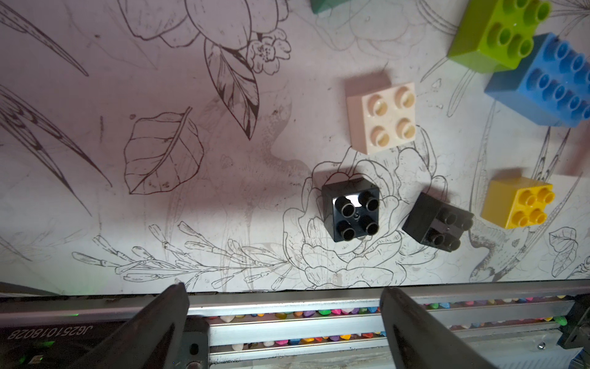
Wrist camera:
**Quick one: fingertip distance to the yellow brick at (519, 197) (cm)? Return JSON.**
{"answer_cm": 19.0}

